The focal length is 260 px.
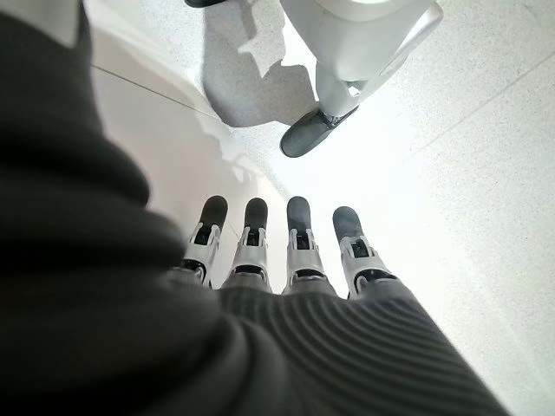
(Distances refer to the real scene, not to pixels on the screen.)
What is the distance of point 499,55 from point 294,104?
1.246ft

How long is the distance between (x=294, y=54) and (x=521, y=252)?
0.618 metres

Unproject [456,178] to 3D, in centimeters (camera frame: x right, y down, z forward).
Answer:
(40.1, -6.3, 51.2)

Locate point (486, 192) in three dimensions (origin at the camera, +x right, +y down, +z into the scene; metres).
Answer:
(0.462, -0.035, 0.511)

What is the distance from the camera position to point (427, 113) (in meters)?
0.493

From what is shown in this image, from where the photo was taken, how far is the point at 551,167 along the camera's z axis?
1.598 feet

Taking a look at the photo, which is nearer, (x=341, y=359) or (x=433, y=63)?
(x=341, y=359)

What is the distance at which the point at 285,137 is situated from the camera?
0.510 meters

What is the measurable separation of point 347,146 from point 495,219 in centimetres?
33.6

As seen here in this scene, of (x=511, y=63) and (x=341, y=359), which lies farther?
(x=511, y=63)

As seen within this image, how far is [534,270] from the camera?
52.8 centimetres

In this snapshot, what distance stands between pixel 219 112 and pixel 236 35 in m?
0.148

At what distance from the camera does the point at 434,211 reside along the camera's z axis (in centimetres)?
52.9

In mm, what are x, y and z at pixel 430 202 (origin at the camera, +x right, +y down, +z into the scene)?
(358, -17, 527)

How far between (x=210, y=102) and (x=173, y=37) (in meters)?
0.146

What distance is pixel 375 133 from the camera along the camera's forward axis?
0.511 meters

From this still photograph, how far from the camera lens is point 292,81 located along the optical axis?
0.507 metres

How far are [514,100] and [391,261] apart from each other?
38.1 centimetres

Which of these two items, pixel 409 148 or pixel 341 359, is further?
pixel 409 148

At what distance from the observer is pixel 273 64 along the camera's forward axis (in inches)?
19.89

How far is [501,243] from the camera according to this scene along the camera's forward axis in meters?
0.526
